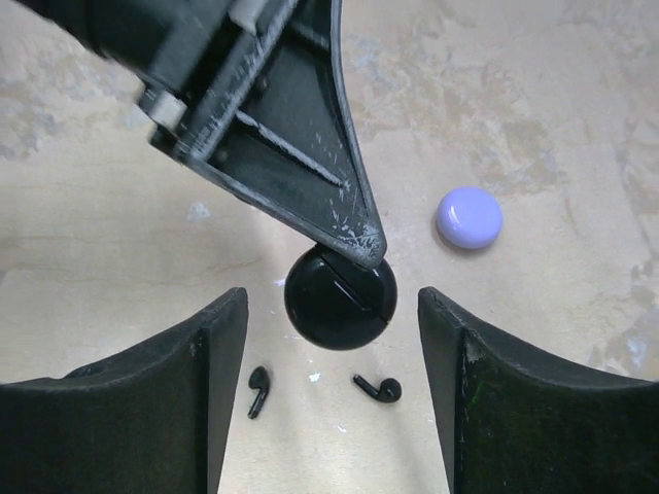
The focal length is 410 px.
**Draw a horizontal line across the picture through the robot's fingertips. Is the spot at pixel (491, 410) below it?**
Yes.

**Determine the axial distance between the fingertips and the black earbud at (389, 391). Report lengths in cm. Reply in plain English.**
Depth-wise, along the approach, the black earbud at (389, 391) lies in front of the fingers by 1.3 cm.

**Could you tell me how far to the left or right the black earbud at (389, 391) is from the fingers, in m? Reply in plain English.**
Lining my fingers up with the black earbud at (389, 391) takes a sideways move of 0.036 m right.

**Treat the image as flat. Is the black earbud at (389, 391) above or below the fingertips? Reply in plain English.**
In the image, the black earbud at (389, 391) is below the fingertips.

